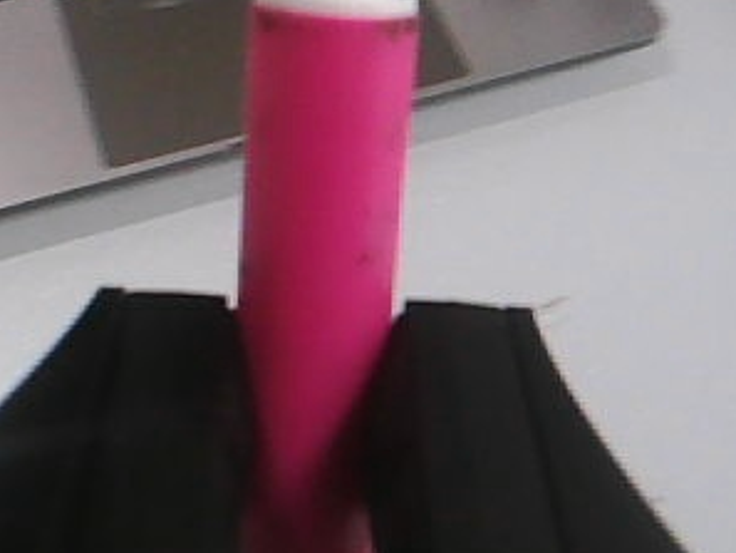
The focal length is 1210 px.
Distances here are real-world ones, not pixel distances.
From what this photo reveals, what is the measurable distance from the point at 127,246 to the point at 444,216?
0.355ft

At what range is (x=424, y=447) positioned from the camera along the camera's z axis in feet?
0.307

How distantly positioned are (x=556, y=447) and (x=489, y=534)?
0.013 meters

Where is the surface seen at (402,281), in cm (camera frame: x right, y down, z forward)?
(1.1, 0.1, 40.6)

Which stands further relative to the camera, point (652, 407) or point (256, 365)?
point (652, 407)

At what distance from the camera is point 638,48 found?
0.463 metres

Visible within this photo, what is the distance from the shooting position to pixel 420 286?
40.5 cm

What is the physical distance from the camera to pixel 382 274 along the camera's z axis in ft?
0.355

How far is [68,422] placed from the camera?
95 millimetres

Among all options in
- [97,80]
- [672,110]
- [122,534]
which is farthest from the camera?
[672,110]

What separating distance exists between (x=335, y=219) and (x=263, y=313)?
1.1cm

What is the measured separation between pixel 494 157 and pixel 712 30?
4.44 inches

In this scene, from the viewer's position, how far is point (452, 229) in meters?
0.418

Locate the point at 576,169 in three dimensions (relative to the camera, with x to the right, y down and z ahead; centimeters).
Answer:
(7.4, -3.8, 43.5)

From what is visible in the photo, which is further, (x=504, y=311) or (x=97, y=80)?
(x=97, y=80)

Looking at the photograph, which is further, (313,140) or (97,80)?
(97,80)

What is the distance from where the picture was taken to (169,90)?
1.400ft

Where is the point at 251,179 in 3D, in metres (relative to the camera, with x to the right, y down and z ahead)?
(-0.010, -0.008, 0.105)

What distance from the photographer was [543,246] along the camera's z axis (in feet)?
1.369

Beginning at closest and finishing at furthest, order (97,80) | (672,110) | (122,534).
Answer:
1. (122,534)
2. (97,80)
3. (672,110)

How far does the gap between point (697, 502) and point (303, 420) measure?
28.9 cm

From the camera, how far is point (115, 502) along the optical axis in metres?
0.086

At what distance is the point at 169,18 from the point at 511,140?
134mm
